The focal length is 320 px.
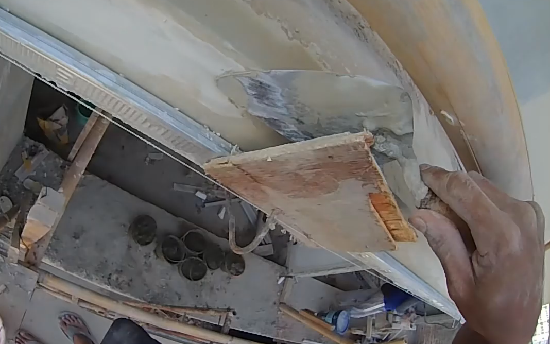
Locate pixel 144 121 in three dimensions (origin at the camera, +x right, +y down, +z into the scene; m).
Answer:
(-0.105, -0.042, 0.240)

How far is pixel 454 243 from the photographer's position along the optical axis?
18.6cm

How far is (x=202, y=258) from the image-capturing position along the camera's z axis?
2471 millimetres

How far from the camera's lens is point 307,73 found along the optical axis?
0.658 feet

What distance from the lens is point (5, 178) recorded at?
1617 millimetres

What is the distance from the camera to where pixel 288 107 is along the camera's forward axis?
0.226m

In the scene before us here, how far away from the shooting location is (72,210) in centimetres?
202.1

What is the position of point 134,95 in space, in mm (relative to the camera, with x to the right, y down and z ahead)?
(-105, -59, 221)

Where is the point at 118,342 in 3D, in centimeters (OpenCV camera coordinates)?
(-37.7, 45.2, 66.3)

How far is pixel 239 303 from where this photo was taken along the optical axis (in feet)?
9.254

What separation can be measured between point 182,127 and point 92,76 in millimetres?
84

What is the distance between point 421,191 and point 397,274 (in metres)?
0.358

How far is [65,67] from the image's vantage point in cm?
18.5

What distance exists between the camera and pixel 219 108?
0.797ft
